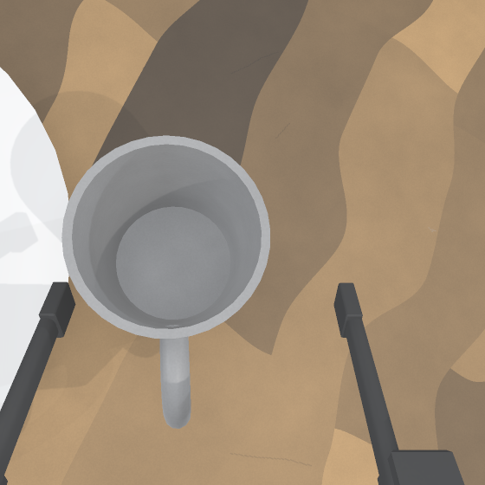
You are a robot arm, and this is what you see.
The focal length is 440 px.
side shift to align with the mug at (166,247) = left by 2.6 cm
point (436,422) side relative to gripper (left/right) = right
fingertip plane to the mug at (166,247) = 6.8 cm
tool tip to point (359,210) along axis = 9.7 cm
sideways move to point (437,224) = right by 13.0 cm
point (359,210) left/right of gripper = right
